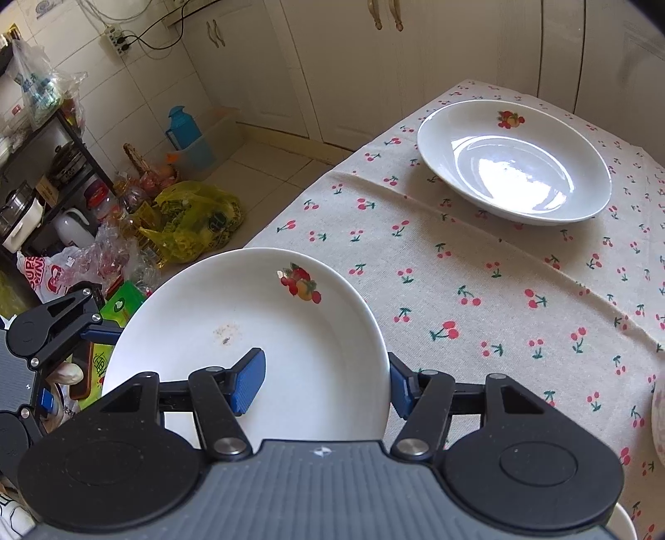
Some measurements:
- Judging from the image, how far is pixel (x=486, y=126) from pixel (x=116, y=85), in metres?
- ~1.615m
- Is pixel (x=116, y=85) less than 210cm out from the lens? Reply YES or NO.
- YES
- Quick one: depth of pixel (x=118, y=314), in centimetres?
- ~55.7cm
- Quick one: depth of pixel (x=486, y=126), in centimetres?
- ~25.4cm
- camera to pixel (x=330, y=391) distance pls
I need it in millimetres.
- ~138mm
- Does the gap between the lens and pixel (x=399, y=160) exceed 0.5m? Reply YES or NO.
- NO
